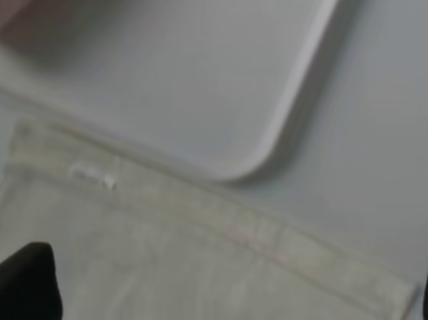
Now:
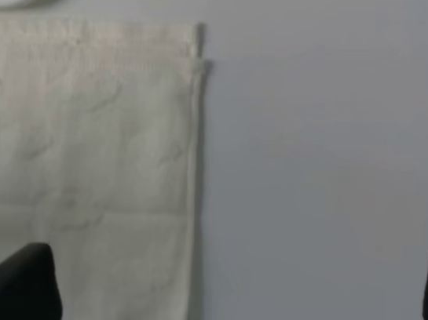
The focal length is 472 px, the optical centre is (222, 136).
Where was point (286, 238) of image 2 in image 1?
out of view
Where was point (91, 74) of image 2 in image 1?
[264, 290]
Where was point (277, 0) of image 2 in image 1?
out of view
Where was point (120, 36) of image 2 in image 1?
[316, 258]
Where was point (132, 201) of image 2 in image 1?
out of view
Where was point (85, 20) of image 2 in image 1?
[281, 218]
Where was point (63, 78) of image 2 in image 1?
[229, 278]
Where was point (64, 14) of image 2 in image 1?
[258, 200]
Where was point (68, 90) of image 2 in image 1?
[230, 296]
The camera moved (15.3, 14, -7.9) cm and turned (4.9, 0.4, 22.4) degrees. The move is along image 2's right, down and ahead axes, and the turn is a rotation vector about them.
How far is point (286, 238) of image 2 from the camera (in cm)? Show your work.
In image 1: out of view, so can't triangulate
Depth by eye ~ 31.5 cm
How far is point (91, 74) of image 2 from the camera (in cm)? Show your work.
In image 1: (264, 290)
Lens distortion: small
Corrected for the turn = (264, 290) rotated by (-4.9, -0.4, -22.4) degrees = (327, 307)
Shift in x = 327 - 91 = 236 px
Pixels from centre = 327 - 222 = 105 px
Depth = (focal length * move right - pixels from centre * move ahead) / shift = (472 * 15.3 - 105 * (-7.9)) / 236 = (7221.6 - (-829.5)) / 236 = 8051.1 / 236 = 34.1 cm
